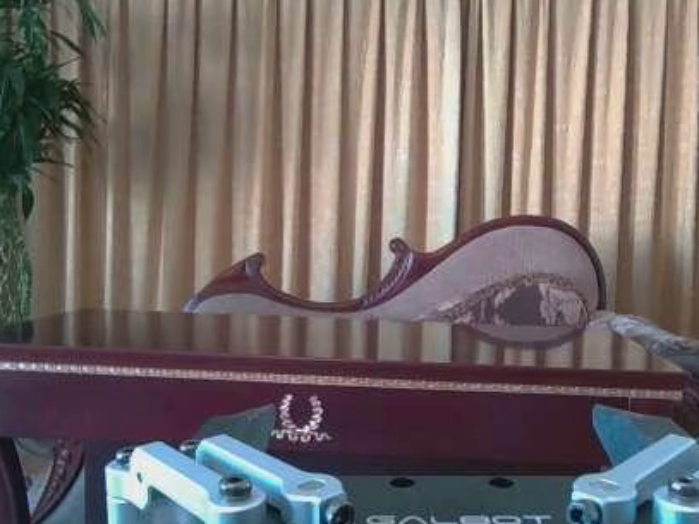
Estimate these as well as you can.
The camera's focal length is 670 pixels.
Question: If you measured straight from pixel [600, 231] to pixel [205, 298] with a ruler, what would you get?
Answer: 6 ft.

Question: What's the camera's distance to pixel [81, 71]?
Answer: 11 ft.

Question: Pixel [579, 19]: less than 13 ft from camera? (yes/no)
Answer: Yes.

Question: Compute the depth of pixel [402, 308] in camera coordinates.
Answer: 9 ft.

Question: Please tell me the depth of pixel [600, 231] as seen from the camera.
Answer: 10 ft.

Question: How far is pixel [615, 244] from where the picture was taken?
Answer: 10 ft.

